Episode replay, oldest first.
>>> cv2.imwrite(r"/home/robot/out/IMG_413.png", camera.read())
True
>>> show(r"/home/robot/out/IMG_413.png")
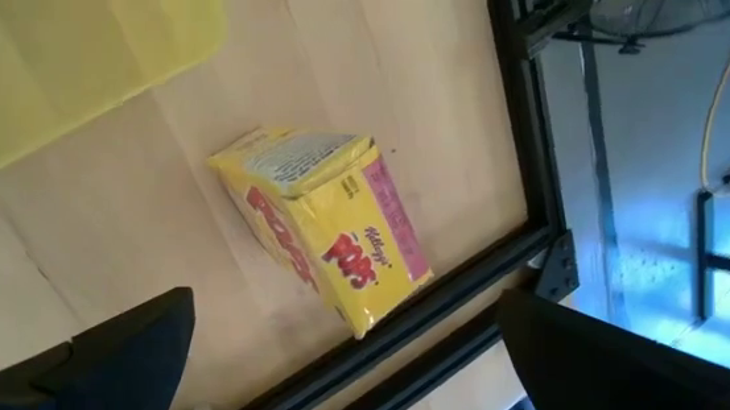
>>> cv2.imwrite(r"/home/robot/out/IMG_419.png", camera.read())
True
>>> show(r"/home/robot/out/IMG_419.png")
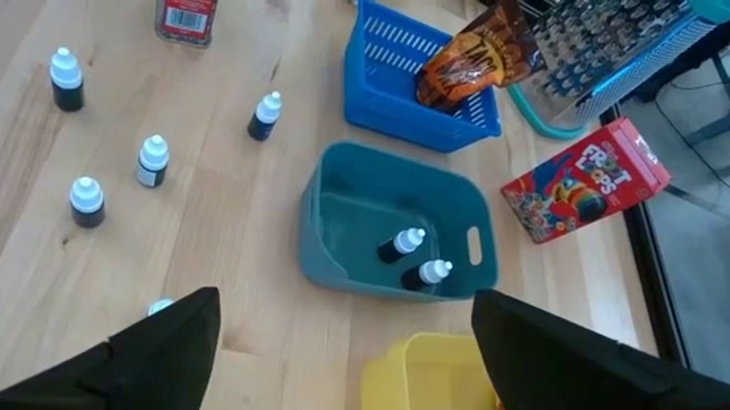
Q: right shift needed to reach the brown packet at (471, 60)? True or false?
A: True.
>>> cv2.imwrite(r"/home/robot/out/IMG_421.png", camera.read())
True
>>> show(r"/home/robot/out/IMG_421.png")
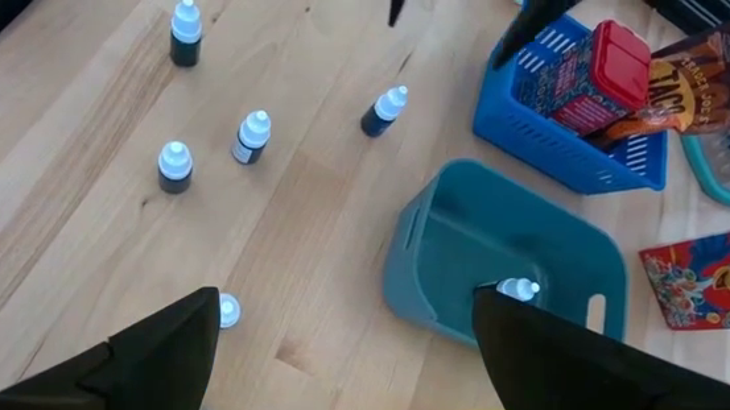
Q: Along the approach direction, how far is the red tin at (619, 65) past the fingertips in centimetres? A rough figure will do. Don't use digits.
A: Twenty-three centimetres.
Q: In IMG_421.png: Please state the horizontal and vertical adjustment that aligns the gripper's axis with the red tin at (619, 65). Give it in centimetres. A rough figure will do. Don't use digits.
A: Right by twenty-one centimetres, up by six centimetres.
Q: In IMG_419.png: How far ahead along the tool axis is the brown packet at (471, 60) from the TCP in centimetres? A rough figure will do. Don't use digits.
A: Thirty-five centimetres.
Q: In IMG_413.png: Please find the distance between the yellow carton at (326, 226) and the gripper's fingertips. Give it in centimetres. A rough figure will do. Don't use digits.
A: Five centimetres.
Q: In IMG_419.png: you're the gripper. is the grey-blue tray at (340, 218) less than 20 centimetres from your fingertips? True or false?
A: False.
